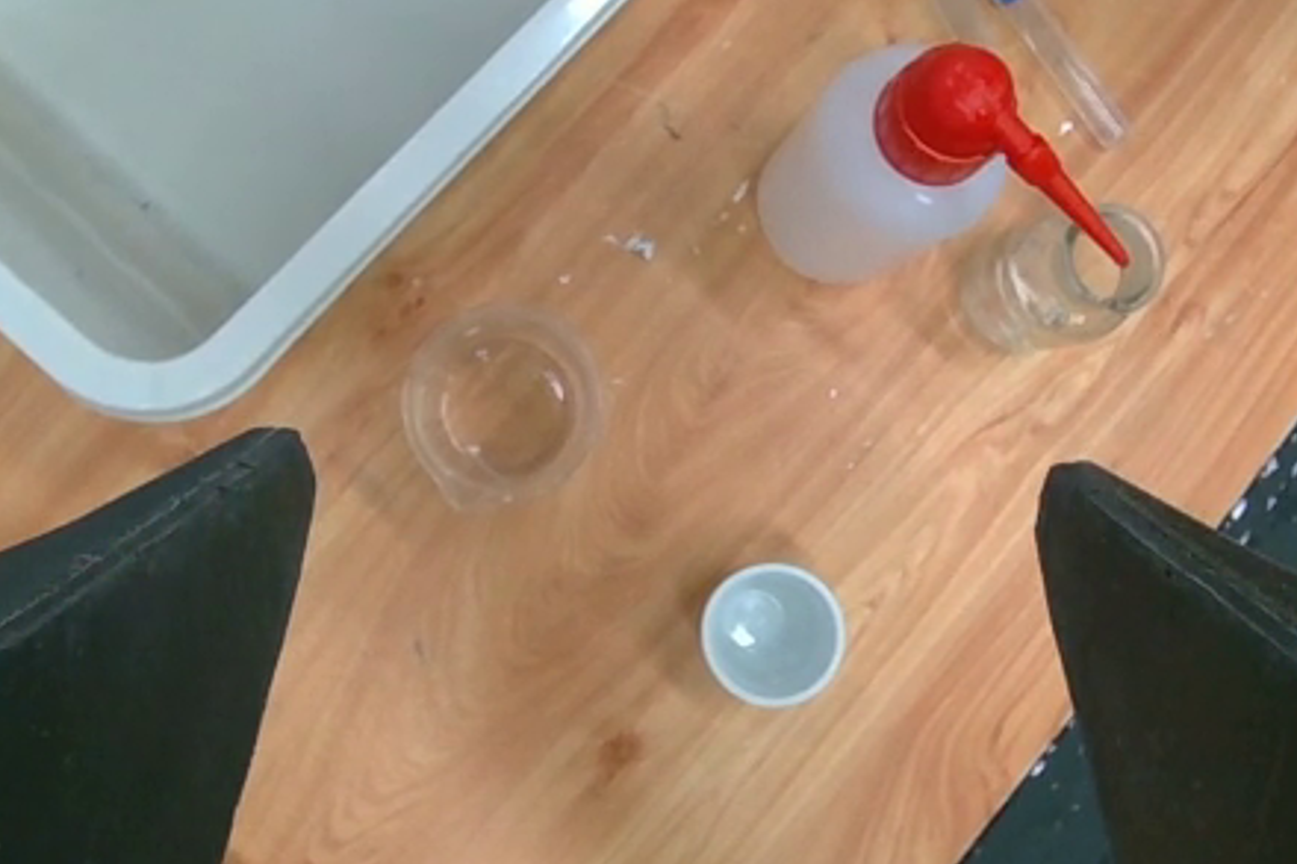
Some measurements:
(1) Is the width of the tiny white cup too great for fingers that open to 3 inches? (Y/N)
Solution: N
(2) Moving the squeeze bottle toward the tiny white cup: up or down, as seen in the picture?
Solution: down
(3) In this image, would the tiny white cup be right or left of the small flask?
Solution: left
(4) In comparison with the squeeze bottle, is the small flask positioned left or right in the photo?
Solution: right
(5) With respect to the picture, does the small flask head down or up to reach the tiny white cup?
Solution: down
